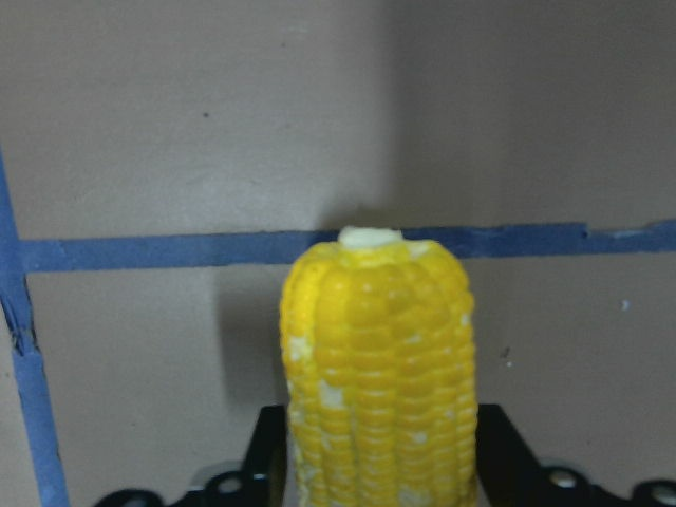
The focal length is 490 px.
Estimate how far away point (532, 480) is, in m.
0.111
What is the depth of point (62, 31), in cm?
13.3
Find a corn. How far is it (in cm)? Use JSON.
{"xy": [376, 305], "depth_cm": 10.7}
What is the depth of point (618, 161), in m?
0.143
